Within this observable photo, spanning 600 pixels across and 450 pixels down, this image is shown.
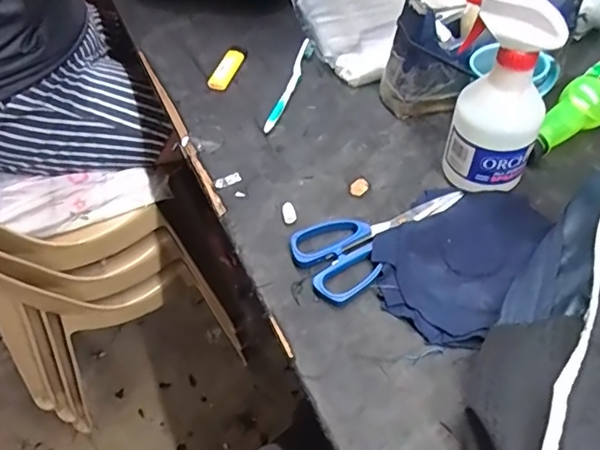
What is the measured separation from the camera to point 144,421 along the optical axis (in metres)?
1.22

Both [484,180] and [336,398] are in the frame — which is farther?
[484,180]

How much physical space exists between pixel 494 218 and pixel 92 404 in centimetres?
109.0

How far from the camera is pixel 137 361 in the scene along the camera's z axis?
1.33 metres

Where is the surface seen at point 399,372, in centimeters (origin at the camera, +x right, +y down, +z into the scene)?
(8.0, 11.9, 42.6)

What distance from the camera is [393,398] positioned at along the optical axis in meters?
0.41

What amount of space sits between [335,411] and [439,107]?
1.211 feet

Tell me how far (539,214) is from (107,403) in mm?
1134

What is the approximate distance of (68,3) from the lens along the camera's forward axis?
2.442 ft

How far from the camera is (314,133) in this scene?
0.60 meters

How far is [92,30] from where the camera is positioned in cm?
82.5

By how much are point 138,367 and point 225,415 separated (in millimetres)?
257

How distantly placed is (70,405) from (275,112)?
3.001ft

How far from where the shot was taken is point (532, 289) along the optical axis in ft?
1.35

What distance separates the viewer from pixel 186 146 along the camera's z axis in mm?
594

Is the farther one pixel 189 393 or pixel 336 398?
pixel 189 393

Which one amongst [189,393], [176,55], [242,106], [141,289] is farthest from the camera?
[189,393]

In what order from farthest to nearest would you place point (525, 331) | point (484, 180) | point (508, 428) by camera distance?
point (484, 180) → point (525, 331) → point (508, 428)

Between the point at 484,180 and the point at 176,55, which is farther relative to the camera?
the point at 176,55

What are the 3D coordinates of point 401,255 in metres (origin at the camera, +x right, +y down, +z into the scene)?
(0.092, 0.027, 0.481)

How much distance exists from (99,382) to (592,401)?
1.23m

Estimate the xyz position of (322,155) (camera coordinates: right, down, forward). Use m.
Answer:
(0.024, -0.076, 0.581)

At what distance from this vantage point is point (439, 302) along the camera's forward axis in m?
0.45
